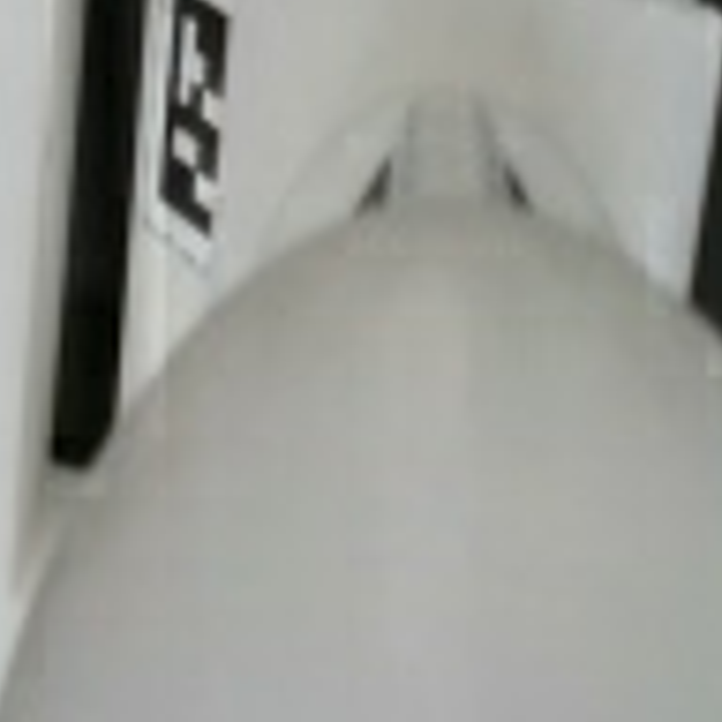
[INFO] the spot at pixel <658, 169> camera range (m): 0.14
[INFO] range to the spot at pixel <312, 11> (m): 0.13
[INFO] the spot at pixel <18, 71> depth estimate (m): 0.17
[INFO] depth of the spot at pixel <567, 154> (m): 0.14
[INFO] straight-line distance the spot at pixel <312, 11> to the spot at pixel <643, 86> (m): 0.04
